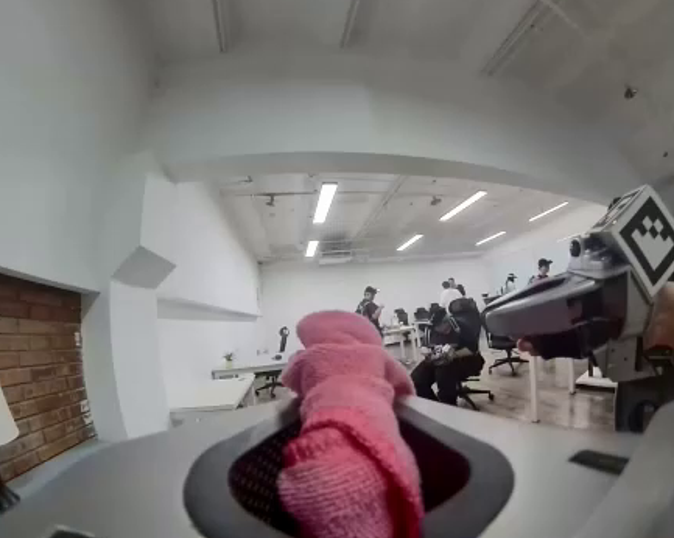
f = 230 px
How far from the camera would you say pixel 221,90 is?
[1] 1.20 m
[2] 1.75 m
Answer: [1]
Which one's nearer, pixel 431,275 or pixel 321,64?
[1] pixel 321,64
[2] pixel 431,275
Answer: [1]
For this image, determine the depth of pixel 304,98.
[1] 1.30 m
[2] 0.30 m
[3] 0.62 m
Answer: [1]
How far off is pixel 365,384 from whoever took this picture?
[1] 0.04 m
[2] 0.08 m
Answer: [2]
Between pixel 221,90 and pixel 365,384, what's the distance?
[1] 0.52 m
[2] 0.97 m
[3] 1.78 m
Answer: [3]
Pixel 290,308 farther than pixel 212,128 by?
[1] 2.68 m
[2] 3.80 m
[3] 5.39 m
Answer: [2]
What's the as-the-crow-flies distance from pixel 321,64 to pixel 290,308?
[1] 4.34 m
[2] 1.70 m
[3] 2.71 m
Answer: [1]
